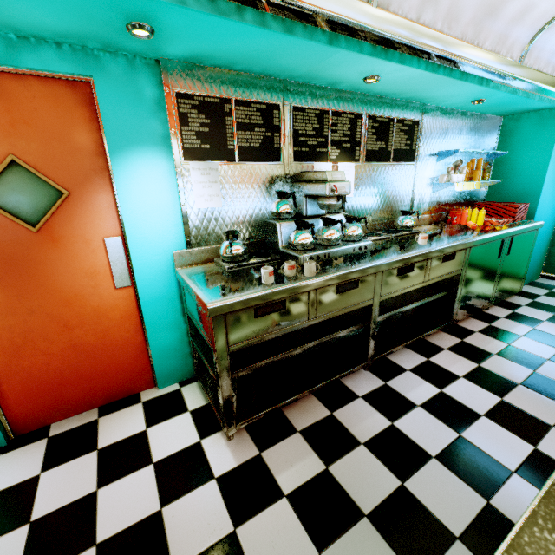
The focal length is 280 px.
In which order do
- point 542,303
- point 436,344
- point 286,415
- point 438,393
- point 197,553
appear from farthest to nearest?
point 542,303 > point 436,344 > point 438,393 > point 286,415 > point 197,553

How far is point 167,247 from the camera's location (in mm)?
2312

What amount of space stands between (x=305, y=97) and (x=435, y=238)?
6.79 ft

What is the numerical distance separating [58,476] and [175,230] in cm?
189

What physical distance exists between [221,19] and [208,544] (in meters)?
2.81

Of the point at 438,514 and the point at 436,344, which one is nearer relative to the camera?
the point at 438,514

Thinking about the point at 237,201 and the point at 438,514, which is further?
the point at 237,201

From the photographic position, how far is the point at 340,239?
8.06 feet

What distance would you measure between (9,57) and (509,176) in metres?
5.91

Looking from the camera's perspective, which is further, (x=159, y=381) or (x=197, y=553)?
(x=159, y=381)

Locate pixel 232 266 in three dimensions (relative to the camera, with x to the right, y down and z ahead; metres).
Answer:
(-0.35, -0.09, 2.20)

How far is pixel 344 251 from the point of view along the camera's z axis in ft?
7.98

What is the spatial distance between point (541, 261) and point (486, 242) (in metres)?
2.74

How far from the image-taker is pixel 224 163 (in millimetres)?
2320

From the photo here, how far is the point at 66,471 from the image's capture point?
1.90 m

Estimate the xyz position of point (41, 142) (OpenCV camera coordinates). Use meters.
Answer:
(-1.53, -0.87, 1.79)

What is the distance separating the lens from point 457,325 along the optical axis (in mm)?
3568

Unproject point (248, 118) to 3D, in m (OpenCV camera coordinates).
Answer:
(-0.24, -1.34, 2.33)

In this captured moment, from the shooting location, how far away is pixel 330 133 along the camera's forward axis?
9.13ft

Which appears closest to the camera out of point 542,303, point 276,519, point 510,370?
point 276,519

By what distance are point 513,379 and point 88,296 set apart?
12.5ft

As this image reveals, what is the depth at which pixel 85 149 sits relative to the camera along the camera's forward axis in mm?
1916

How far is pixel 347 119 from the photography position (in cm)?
284
